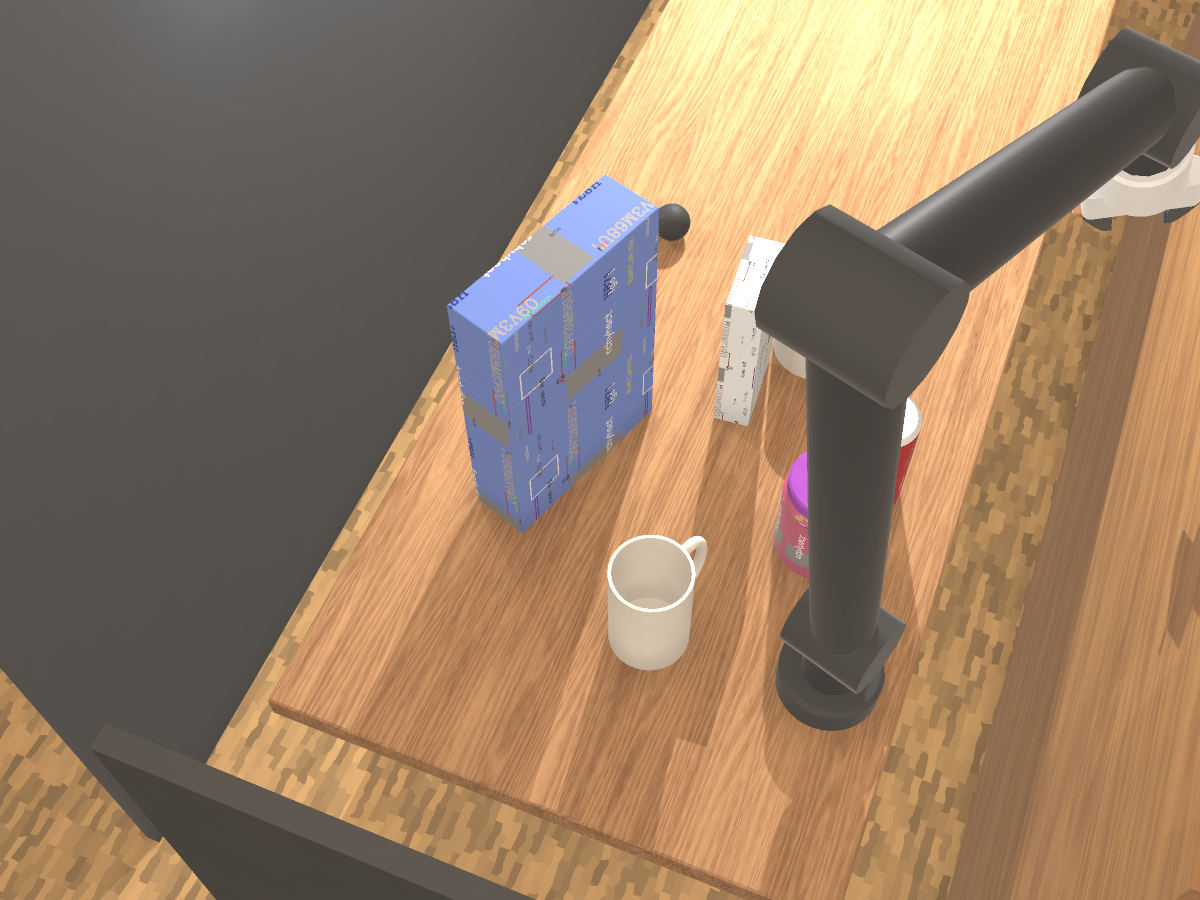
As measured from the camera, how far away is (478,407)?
3.868 feet

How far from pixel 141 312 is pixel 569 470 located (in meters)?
0.507

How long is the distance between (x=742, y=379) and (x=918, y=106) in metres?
0.511

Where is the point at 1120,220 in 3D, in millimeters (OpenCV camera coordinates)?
(946, -417, 2531)

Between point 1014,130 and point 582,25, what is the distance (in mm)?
1127

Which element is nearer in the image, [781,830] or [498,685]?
[781,830]

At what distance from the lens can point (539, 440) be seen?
121.8 cm

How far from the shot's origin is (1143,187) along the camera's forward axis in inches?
40.13

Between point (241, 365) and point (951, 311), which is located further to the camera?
point (241, 365)

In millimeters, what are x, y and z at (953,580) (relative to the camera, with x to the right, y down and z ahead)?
(539, 199, 2126)

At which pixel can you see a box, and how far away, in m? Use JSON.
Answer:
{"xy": [744, 337], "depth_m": 1.260}

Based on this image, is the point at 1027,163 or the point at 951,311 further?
the point at 1027,163

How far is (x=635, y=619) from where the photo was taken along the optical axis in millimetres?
1151

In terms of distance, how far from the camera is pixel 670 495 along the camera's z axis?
1.328m

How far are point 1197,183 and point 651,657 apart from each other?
580 mm

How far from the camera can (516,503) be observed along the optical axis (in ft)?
4.149

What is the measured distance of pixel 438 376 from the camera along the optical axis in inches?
92.49

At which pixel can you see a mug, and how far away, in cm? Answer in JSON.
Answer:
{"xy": [652, 586], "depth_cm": 124.5}

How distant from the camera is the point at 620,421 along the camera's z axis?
1336mm
